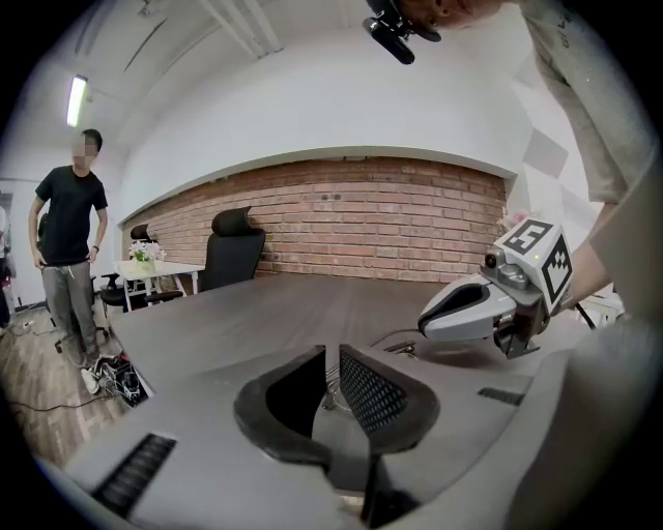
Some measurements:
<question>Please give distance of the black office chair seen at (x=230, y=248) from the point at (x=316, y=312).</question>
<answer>78.7 cm</answer>
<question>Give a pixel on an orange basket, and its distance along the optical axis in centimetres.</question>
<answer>I can't spot any orange basket.</answer>
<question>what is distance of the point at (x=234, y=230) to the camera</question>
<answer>84.7 cm</answer>
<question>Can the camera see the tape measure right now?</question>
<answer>no</answer>
